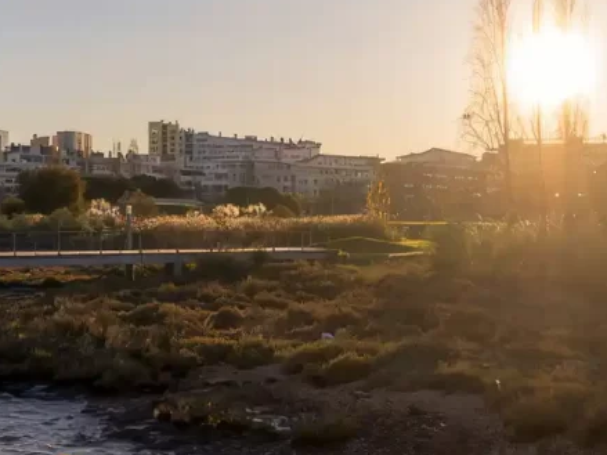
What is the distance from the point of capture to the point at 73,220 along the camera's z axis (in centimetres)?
6411

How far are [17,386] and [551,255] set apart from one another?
19174 millimetres

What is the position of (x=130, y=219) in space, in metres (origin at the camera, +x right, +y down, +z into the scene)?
(-7.63, -0.36, 50.74)

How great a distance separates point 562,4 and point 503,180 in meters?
8.71

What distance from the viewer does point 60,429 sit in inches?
802

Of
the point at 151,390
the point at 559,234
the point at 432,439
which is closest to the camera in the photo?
the point at 432,439

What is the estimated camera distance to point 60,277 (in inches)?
2031

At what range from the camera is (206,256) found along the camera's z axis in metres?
46.8

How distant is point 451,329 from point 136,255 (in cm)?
2054

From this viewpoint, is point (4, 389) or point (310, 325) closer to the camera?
point (4, 389)

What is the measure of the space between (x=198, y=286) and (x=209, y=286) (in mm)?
487

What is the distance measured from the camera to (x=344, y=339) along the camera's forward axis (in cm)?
2598

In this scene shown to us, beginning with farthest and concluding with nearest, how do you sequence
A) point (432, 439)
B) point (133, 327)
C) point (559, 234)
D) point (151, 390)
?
point (559, 234) → point (133, 327) → point (151, 390) → point (432, 439)

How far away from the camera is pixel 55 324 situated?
31.0 m

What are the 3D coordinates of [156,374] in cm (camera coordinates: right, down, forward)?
(-311, 310, 2446)

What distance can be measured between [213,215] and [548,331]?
130ft

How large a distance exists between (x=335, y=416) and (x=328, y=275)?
24.2 meters

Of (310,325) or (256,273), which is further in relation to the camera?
(256,273)

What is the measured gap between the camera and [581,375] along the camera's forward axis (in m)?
20.6

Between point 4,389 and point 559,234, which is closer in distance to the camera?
point 4,389

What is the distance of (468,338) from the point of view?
2657cm

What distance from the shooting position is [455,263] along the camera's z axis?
3997 cm

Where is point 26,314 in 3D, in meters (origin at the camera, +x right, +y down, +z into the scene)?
(-8.23, 2.59, 34.14)
